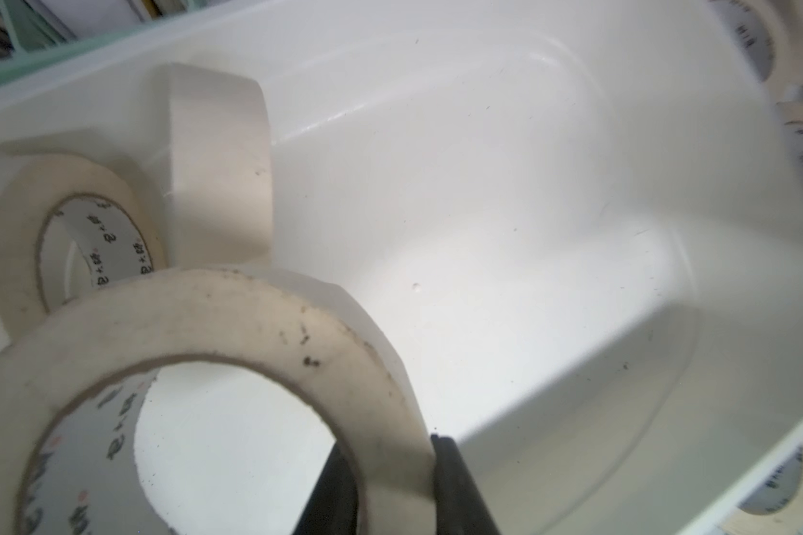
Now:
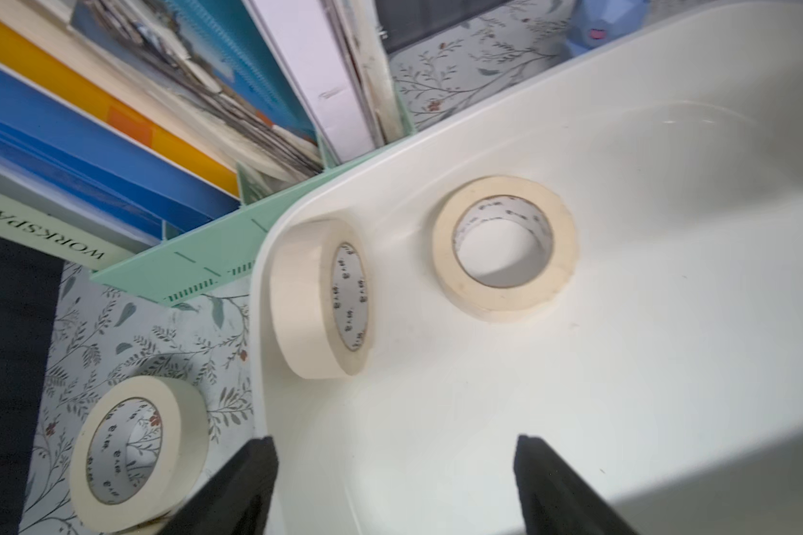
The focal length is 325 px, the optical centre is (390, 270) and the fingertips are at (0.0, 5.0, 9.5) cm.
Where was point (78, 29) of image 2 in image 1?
out of view
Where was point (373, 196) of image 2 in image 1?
[129, 116]
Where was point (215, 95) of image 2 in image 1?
out of view
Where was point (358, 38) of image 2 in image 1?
out of view
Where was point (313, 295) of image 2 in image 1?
out of view
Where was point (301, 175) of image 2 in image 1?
out of view
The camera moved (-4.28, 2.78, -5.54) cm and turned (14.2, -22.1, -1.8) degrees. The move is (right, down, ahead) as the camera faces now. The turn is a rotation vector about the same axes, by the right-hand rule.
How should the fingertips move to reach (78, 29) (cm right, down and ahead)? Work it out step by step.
Match in image 1: out of view, so can't triangulate
Depth by eye ≈ 18.3 cm
Right of the camera ≈ -17.7 cm
Down from the camera ≈ -12.8 cm
From the fingertips = (right, down, depth) − fingertips = (-17.7, -12.8, 18.3) − (0.0, 5.0, 9.5) = (-17.7, -17.8, 8.8) cm
Between the fingers? no
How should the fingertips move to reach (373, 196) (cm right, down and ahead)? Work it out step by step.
Match in image 1: (129, 116)
Lens distortion: small
With the camera's turn undone = (129, 116) rotated by (-14.2, 22.1, 1.8) degrees = (306, 220)
Parallax in x = 306 − 373 = -67 px
Pixels from centre = 306 − 390 = -84 px
Depth = (focal length × move right − pixels from centre × move ahead) / parallax = (325 × (-4.28) − (-84) × (-5.54)) / (-67) = (-1391 − 465.36) / (-67) = -1856.36 / (-67) = 27.7 cm
Right of the camera ≈ -1.4 cm
Down from the camera ≈ -5.9 cm
From the fingertips = (right, down, depth) − fingertips = (-1.4, -5.9, 27.7) − (0.0, 5.0, 9.5) = (-1.4, -10.9, 18.2) cm
Between the fingers? no
